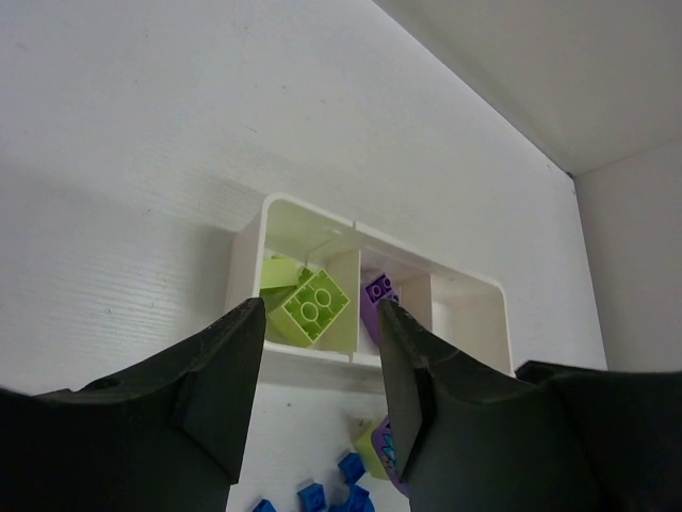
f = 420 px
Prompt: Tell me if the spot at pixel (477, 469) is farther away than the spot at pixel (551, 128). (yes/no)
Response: No

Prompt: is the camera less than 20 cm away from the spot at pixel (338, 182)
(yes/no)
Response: No

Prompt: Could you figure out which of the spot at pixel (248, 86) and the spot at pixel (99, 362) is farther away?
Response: spot at pixel (248, 86)

